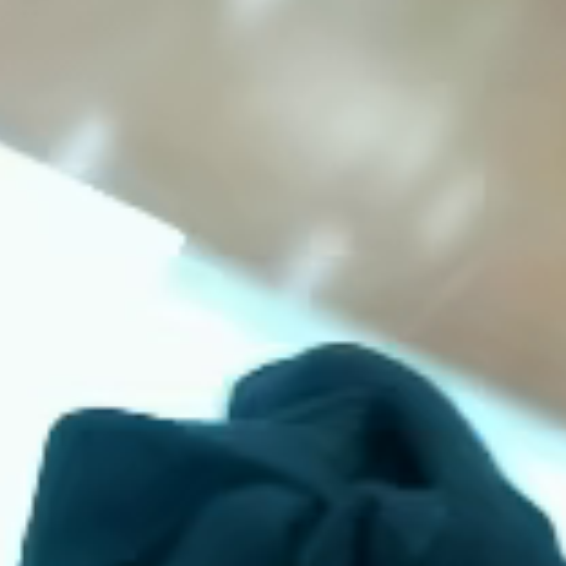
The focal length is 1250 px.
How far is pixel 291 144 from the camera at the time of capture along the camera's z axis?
2.284ft

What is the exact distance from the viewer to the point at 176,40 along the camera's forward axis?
0.723 metres

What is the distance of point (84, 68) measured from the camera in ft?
2.416

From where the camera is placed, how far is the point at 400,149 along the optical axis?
67.9cm

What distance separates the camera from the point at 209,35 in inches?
28.28

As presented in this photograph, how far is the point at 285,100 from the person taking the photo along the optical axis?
701mm

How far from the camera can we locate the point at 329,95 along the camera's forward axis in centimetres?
69.6

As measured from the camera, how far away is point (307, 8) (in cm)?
70.6

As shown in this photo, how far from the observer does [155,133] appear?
0.719 m
